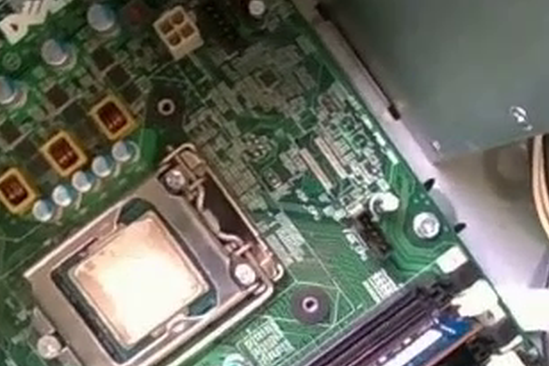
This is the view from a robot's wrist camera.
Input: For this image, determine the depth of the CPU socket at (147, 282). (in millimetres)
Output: 214 millimetres
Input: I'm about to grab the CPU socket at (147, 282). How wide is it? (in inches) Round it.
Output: 3 inches
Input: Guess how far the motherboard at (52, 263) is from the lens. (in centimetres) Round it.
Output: 21 centimetres
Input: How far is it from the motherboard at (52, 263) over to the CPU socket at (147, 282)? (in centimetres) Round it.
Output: 3 centimetres
